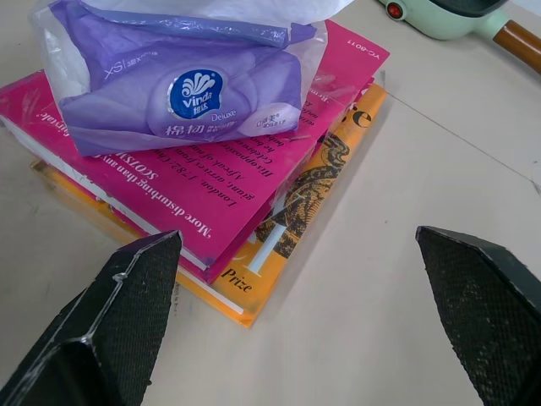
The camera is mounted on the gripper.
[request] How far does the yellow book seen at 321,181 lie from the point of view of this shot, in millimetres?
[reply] 233 mm
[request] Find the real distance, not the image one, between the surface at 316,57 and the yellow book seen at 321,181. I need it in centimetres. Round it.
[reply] 8 cm
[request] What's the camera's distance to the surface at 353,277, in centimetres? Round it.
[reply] 23 cm
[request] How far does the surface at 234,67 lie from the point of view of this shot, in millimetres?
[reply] 169 mm
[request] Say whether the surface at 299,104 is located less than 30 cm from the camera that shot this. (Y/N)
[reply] Y
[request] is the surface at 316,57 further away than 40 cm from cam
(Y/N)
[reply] N
